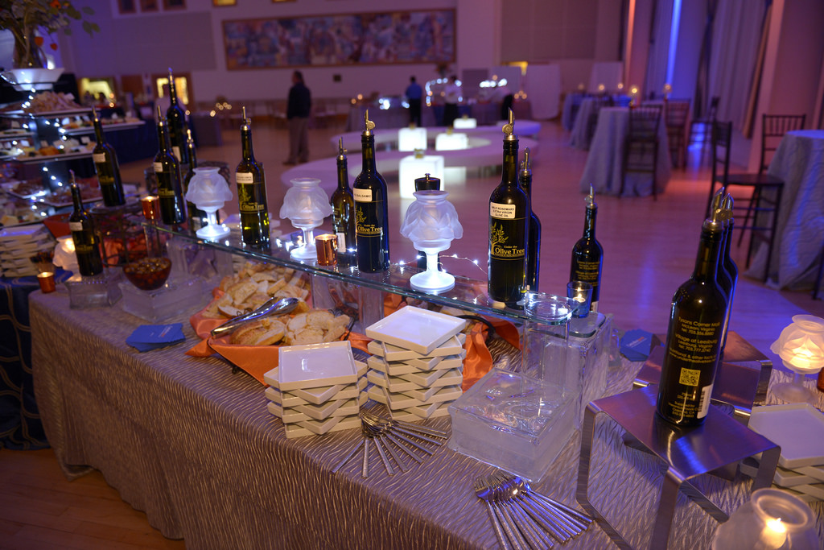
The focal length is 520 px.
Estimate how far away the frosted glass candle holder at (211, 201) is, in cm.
183.1
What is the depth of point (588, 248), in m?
1.367
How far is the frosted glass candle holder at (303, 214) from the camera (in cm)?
161.4
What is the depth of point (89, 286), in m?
1.946
